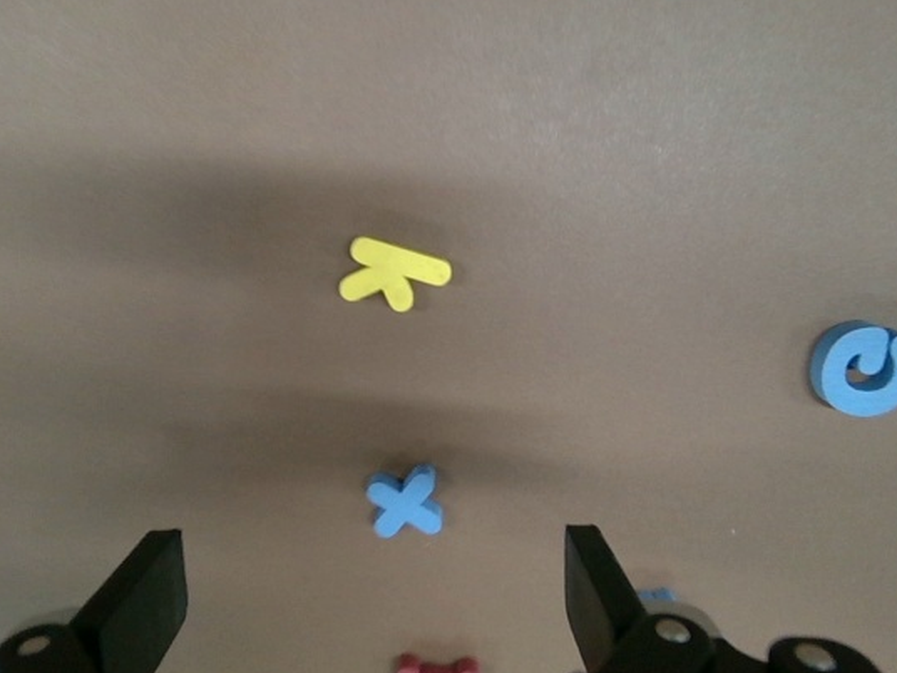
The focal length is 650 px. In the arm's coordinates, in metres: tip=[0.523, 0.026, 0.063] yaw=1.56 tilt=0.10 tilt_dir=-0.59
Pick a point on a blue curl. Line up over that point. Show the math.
Blue curl: at (864, 369)
Where the gripper would land: (395, 432)
Offset right in the image: about 0.158 m
Offset up in the image: about 0.026 m
Image right, in the arm's axes = (cos(yaw), sin(yaw)) = (cos(1.56), sin(1.56)) = (0.011, 1.000)
Image up, in the arm's axes = (-sin(yaw), cos(yaw)) = (-1.000, 0.011)
Move = offset right * image right + offset up * image up = 0.158 * (0.011, 1.000) + 0.026 * (-1.000, 0.011) = (-0.024, 0.158) m
Target = tip + move = (0.523, 0.026) + (-0.024, 0.158) = (0.499, 0.184) m
Length of the move = sqrt((-0.024)^2 + 0.158^2) = 0.160 m
Lined up before moving (within 0.02 m)? 0.160 >= 0.02, so no
